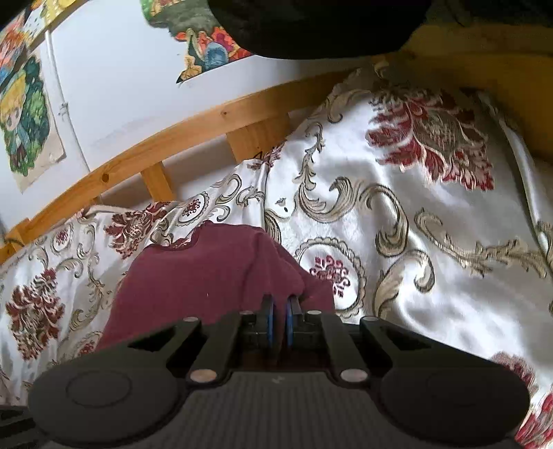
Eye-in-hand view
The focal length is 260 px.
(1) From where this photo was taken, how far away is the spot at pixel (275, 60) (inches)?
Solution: 16.7 inches
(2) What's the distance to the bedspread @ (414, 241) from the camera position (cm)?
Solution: 16.8 centimetres
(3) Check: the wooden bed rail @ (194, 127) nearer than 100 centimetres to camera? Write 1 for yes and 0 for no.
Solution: 1
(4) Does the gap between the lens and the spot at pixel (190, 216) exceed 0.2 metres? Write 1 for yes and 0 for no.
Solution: 1
